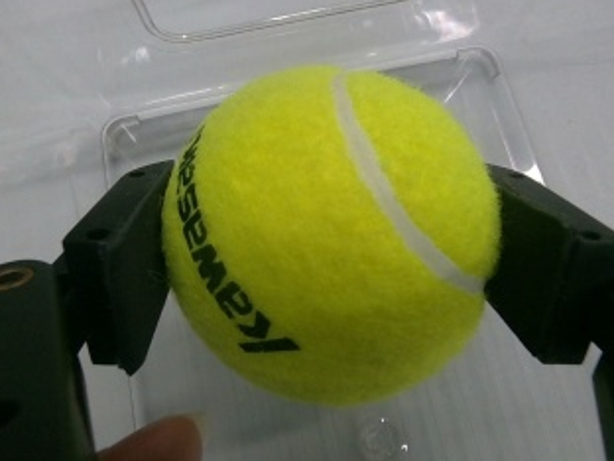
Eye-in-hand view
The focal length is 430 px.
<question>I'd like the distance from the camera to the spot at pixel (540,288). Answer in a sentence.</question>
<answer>The z-distance from the camera to the spot at pixel (540,288) is 8.4 centimetres.</answer>
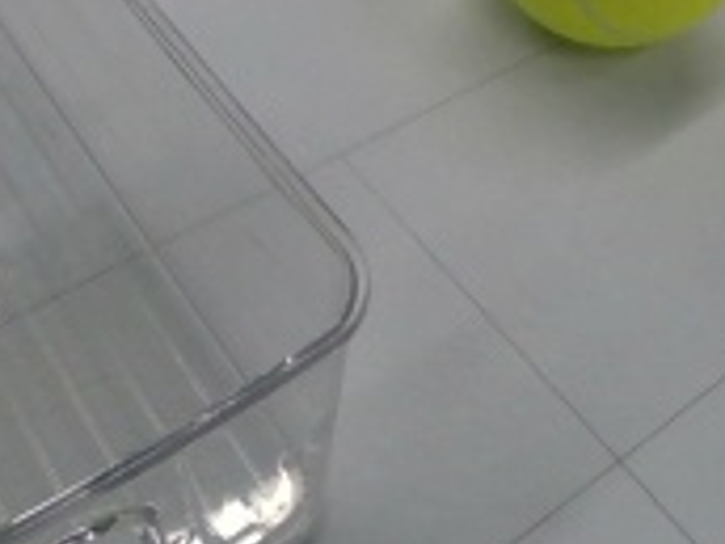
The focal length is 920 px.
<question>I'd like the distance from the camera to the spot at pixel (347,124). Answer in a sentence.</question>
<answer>The z-distance from the camera to the spot at pixel (347,124) is 22.2 centimetres.</answer>
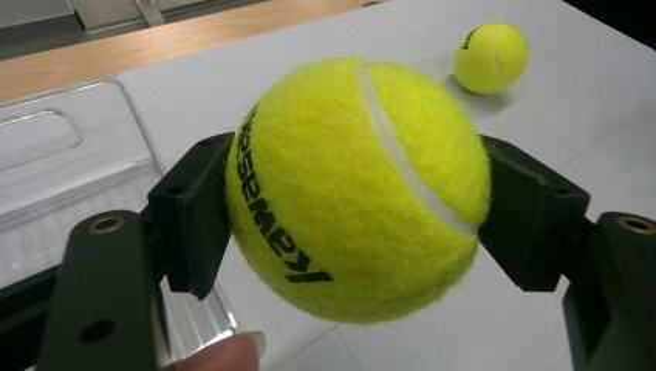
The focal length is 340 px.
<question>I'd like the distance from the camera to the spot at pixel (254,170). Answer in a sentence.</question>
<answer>The z-distance from the camera to the spot at pixel (254,170) is 8.0 centimetres.</answer>
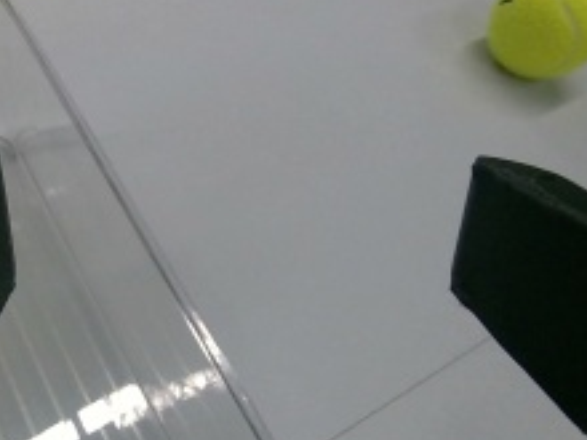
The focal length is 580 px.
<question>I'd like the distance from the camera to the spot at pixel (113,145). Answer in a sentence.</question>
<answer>The z-distance from the camera to the spot at pixel (113,145) is 26.1 centimetres.</answer>
